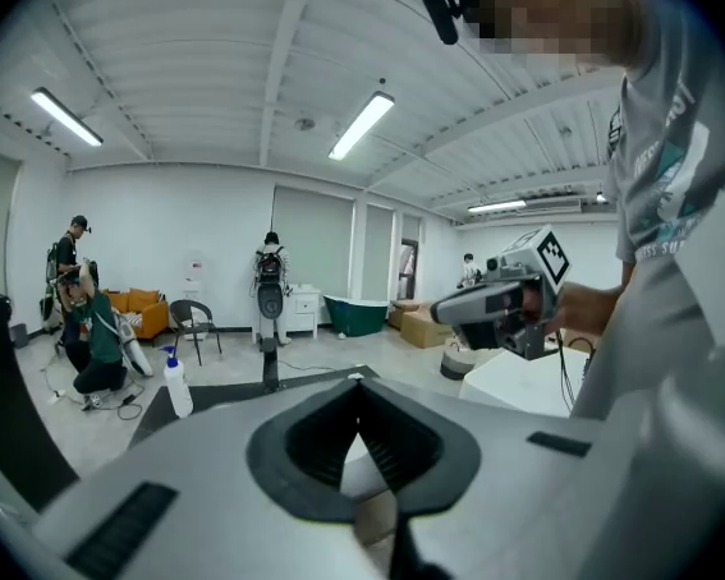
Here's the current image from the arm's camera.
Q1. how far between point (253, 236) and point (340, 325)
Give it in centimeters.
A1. 195 cm

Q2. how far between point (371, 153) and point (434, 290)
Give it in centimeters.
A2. 342 cm

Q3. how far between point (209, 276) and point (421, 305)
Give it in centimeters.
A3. 349 cm

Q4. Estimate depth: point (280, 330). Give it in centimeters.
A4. 242 cm

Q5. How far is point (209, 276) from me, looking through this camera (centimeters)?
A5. 236 cm

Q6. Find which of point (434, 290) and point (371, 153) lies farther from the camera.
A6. Point (434, 290)

